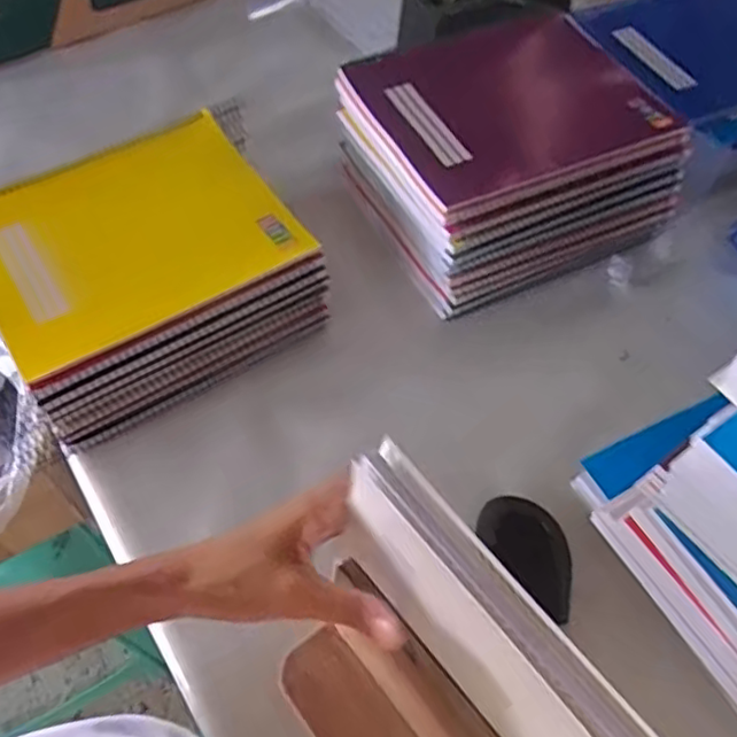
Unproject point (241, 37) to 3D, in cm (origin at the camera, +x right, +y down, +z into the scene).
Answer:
(-15.1, -39.1, 83.4)

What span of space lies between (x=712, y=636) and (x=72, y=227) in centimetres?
56.8

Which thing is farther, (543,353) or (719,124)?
(719,124)

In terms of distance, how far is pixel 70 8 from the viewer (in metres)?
0.748

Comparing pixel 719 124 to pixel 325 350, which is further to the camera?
pixel 719 124

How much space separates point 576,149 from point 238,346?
0.334m

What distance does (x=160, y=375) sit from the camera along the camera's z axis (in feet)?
1.804

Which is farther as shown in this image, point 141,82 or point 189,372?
point 141,82

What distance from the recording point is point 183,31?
83.3 centimetres

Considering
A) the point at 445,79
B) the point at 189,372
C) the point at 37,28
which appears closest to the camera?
the point at 189,372

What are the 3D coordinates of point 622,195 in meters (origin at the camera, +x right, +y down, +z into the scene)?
(0.216, -0.147, 0.628)

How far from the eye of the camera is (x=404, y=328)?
63.6 centimetres

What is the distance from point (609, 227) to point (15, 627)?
21.71 inches

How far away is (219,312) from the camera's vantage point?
544 mm

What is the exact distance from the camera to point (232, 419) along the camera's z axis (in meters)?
0.592

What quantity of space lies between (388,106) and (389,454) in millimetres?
387

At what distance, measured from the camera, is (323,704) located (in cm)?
46.5

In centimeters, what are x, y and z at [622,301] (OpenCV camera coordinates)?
(22.7, -6.0, 66.1)

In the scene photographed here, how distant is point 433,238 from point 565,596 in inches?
11.16

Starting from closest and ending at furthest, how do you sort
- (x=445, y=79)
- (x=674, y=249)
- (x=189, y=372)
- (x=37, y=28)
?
(x=189, y=372)
(x=445, y=79)
(x=674, y=249)
(x=37, y=28)

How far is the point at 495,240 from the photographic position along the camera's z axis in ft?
1.953

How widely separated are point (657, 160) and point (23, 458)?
1.987 ft

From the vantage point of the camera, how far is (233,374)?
600 mm
